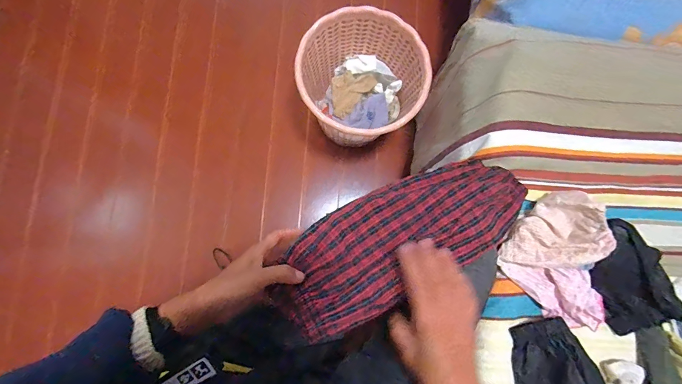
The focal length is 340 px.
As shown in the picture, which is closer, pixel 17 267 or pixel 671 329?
pixel 671 329

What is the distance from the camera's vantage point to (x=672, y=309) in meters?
0.463

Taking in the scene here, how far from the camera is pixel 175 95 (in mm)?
926

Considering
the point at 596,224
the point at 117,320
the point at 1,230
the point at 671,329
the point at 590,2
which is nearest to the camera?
the point at 117,320

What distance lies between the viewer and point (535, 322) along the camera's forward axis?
0.481 m

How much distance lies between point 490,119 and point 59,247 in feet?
3.531

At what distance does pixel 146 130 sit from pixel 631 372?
1143mm

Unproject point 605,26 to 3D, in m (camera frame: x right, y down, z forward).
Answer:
(0.476, -0.298, 0.615)

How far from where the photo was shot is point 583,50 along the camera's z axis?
54.0cm

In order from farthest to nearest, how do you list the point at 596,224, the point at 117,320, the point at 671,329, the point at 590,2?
the point at 590,2
the point at 671,329
the point at 596,224
the point at 117,320

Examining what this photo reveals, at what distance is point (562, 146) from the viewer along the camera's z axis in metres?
0.559

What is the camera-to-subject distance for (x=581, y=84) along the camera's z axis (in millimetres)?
555

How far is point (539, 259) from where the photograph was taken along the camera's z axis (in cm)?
45.9

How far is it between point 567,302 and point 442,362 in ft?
0.835

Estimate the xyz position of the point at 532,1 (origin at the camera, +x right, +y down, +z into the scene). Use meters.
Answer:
(0.343, -0.341, 0.612)

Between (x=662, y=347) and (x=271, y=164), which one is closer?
(x=662, y=347)

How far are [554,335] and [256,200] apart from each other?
0.734 metres

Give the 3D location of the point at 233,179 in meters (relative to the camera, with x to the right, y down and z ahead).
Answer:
(-0.303, -0.035, 0.962)

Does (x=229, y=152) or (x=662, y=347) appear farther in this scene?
(x=229, y=152)

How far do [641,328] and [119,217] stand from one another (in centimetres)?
116.8

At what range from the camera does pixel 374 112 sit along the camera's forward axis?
79.9 centimetres

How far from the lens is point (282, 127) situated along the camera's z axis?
3.220 feet

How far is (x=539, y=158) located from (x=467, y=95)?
0.156 m
